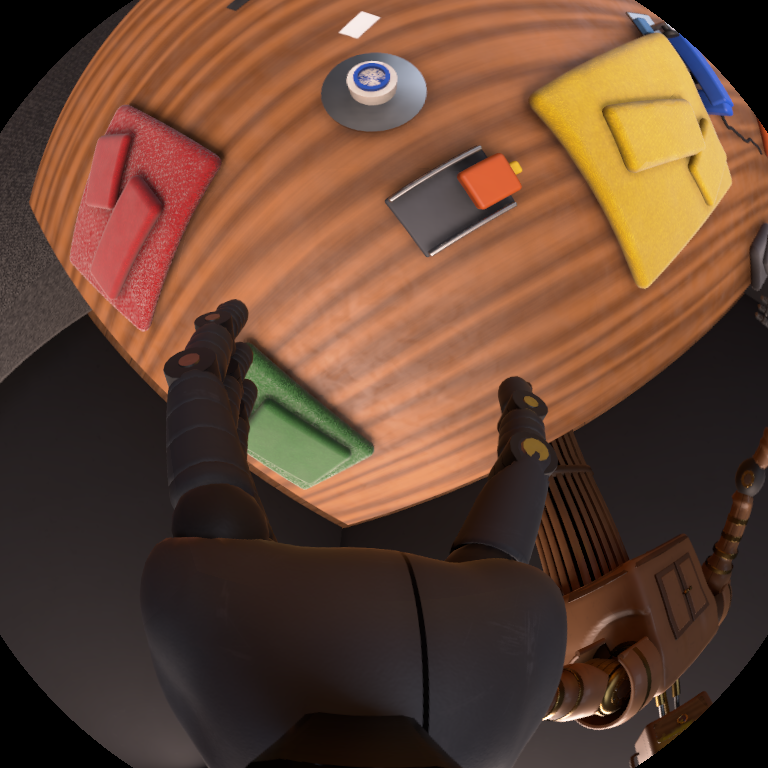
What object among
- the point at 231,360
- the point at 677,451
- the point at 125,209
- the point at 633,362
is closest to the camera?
the point at 231,360

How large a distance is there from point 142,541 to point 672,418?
3122 mm

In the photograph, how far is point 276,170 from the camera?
0.25 metres

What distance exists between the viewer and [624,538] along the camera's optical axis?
88.4 cm

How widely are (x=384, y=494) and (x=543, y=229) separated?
0.61 meters

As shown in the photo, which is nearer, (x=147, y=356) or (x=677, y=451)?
(x=147, y=356)

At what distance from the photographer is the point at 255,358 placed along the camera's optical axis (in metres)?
0.38

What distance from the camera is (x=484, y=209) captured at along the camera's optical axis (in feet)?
0.89

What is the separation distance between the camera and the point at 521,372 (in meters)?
0.41

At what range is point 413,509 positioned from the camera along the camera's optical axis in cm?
198.3

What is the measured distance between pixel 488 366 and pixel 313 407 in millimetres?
283

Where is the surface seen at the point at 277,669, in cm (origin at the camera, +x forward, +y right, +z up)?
(1.6, -1.1, -2.9)

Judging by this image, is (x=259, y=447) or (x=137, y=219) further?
(x=259, y=447)

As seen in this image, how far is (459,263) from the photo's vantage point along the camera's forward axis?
322mm

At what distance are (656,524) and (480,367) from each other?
1.51 m

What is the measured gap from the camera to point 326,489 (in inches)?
23.99

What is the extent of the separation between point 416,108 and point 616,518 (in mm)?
1781

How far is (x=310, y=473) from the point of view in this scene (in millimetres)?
493

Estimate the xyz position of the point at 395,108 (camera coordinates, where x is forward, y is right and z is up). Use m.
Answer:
(0.198, 0.013, 0.307)

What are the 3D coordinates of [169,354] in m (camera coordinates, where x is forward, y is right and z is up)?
(0.400, -0.394, 0.054)

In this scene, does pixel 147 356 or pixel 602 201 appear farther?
pixel 147 356

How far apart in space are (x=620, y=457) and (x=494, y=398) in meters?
1.49

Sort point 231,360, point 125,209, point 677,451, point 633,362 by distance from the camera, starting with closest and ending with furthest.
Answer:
1. point 231,360
2. point 125,209
3. point 633,362
4. point 677,451
